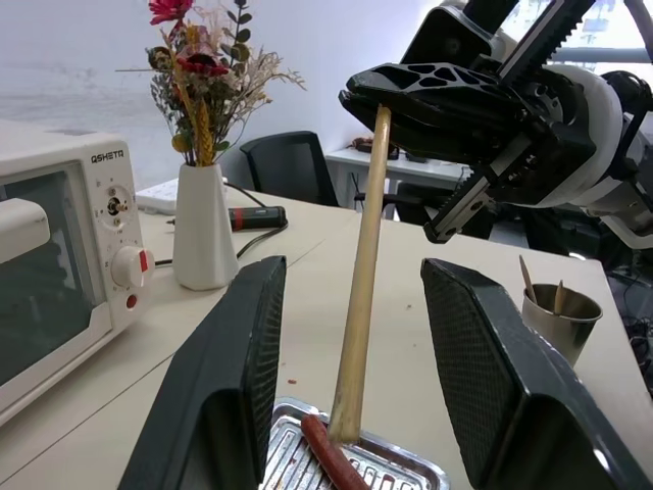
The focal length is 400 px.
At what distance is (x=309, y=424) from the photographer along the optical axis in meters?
0.29

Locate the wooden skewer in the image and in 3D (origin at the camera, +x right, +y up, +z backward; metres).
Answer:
(361, 295), at (0.010, -0.011, -0.094)

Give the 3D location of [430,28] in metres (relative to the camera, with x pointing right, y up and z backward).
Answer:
(0.057, 0.114, -0.206)

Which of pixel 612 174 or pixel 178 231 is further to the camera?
pixel 178 231

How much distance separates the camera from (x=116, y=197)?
324 millimetres

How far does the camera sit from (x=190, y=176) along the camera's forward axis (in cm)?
45.7

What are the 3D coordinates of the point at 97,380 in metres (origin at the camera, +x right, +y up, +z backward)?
(-0.187, -0.112, -0.338)

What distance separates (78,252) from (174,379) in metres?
0.28

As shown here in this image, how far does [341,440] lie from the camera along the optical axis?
6.9cm

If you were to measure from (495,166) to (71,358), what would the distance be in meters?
0.33

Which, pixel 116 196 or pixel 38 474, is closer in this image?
pixel 38 474

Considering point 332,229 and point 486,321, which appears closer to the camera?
point 486,321

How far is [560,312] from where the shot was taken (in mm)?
370

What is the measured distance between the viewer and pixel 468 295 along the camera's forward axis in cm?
7.6

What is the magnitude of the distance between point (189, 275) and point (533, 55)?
1.363 feet

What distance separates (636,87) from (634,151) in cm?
3.0

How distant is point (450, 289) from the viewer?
0.281 feet

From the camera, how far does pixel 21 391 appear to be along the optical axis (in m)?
0.27
